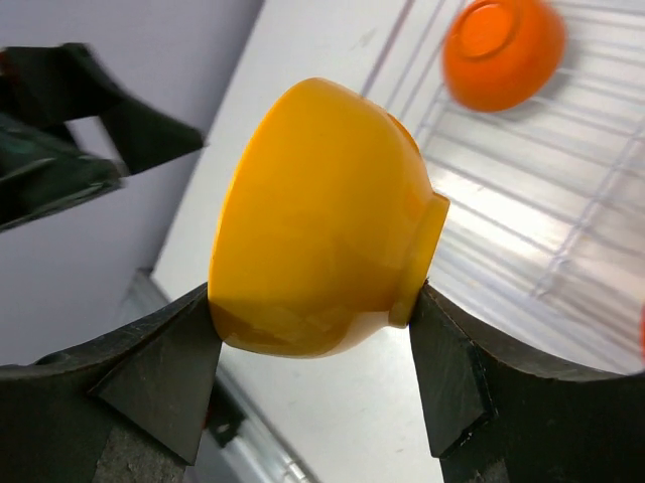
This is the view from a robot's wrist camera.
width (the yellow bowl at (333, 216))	0.068 meters
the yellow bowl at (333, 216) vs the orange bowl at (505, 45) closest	The yellow bowl
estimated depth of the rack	0.376 meters
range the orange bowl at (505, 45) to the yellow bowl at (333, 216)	0.325 meters
